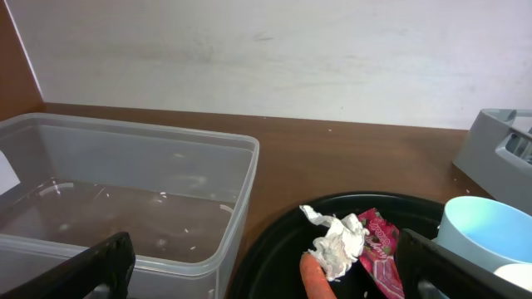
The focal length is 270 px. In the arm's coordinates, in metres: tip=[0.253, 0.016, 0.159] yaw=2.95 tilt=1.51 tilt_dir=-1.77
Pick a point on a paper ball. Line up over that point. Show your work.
Paper ball: at (337, 244)
Where the gripper would land: below the image
Gap right in the image ≈ 0.086 m
Gap up in the image ≈ 0.131 m
Image right, in the arm's axes = (cos(yaw), sin(yaw)) = (cos(2.95), sin(2.95)) = (-0.982, 0.190)
Image up, in the arm's axes = (-sin(yaw), cos(yaw)) = (-0.190, -0.982)
Move = gap right · image right + gap up · image up = 0.086 · (-0.982, 0.190) + 0.131 · (-0.190, -0.982) = (-0.109, -0.112) m
New position = tip + move = (0.253, 0.016) + (-0.109, -0.112) = (0.144, -0.096) m
Length of the move = √((-0.109)² + (-0.112)²) = 0.156 m
Lined up already (within 0.02 m)? 0.156 ≥ 0.02, so no
